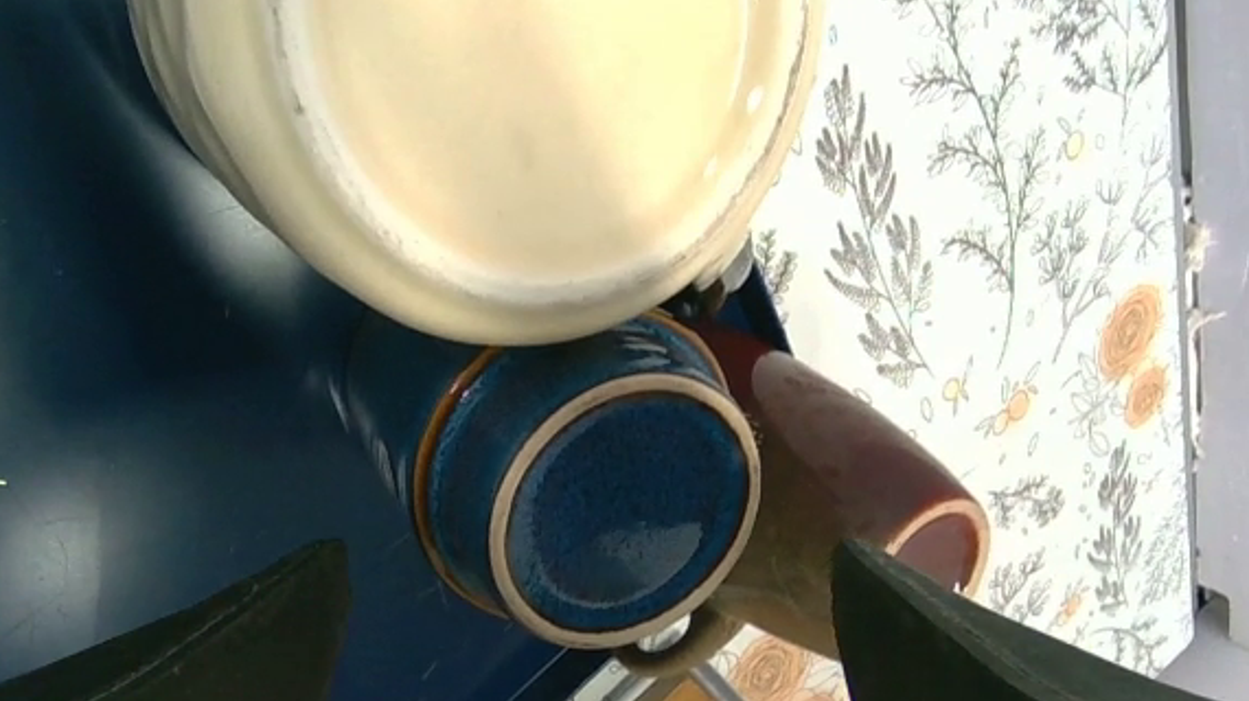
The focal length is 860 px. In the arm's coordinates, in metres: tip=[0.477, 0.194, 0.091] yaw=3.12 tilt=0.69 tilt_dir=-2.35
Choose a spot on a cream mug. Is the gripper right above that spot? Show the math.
Cream mug: at (513, 121)
Going straight down, the gripper lands at: (586, 554)
Offset right in the picture: about -0.018 m
Offset up in the picture: about 0.071 m
Picture right, in the arm's axes = (cos(yaw), sin(yaw)) = (cos(3.12), sin(3.12)) = (-1.000, 0.022)
Picture up, in the arm's axes = (-sin(yaw), cos(yaw)) = (-0.022, -1.000)
Move = offset right * picture right + offset up * picture up = -0.018 * (-1.000, 0.022) + 0.071 * (-0.022, -1.000) = (0.016, -0.071) m
Goal = tip + move = (0.477, 0.194) + (0.016, -0.071) = (0.493, 0.123) m
Length of the move = sqrt(0.016^2 + (-0.071)^2) = 0.073 m
Lined up (within 0.02 m)? 0.073 >= 0.02, so no
